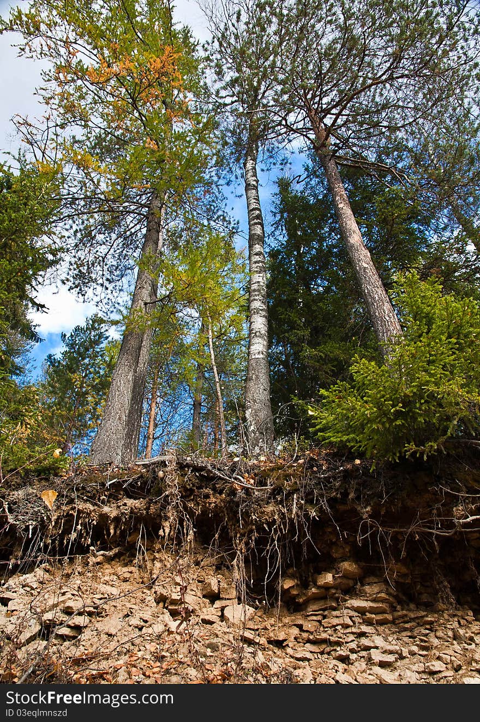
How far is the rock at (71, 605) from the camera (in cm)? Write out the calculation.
Edges: (62, 605), (83, 605)
Actual size: about 16.9 cm
Apparent size = 83 - 62 = 21 px
Focal length: about 390 px
Depth = focal length * actual size / apparent size = 390 * 16.9 / 21 = 313.9 cm
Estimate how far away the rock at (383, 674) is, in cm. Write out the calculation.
Edges: (370, 672), (400, 681)
Actual size: about 23.0 cm
Apparent size = sqrt((400 - 370)^2 + (681 - 672)^2) = 31 px
Depth = focal length * actual size / apparent size = 390 * 23.0 / 31 = 289.4 cm
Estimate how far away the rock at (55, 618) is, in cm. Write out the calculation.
Edges: (43, 625), (67, 615)
Actual size: about 19.8 cm
Apparent size = sqrt((67 - 43)^2 + (625 - 615)^2) = 26 px
Depth = focal length * actual size / apparent size = 390 * 19.8 / 26 = 297.0 cm
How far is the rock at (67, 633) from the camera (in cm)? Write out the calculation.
Edges: (56, 631), (79, 635)
Actual size: about 17.9 cm
Apparent size = sqrt((79 - 56)^2 + (635 - 631)^2) = 23 px
Depth = focal length * actual size / apparent size = 390 * 17.9 / 23 = 303.5 cm
